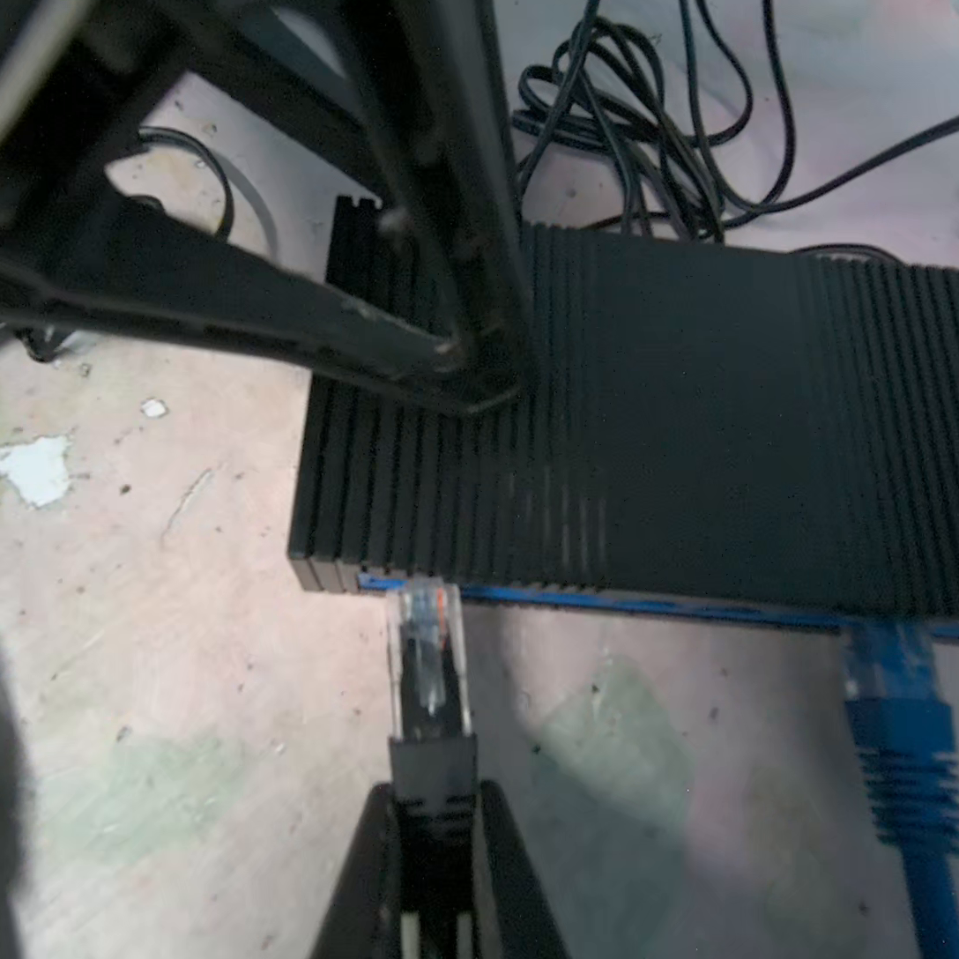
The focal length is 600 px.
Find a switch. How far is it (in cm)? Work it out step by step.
Position in the image: (712, 414)
Edges: (711, 598), (734, 249)
Apparent size = √((734 - 711)² + (598 - 249)²) = 350 px
Actual size ≈ 6.5 cm
Depth = focal length × actual size / apparent size = 600 × 6.5 / 350 = 11.1 cm
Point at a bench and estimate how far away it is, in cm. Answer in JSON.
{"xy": [117, 561], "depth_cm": 11.6}
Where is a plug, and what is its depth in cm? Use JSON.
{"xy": [428, 670], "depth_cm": 9.1}
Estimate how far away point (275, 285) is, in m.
0.076
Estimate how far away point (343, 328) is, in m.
0.081
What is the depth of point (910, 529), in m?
0.101
